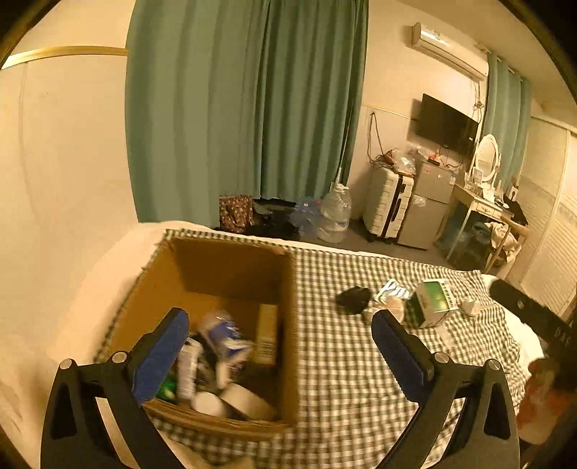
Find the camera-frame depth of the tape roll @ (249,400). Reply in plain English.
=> Roughly 229 mm.
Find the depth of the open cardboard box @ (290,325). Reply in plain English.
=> Roughly 276 mm.
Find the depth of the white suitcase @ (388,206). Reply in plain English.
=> Roughly 1641 mm.
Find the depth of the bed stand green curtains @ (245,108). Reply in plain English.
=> Roughly 1538 mm.
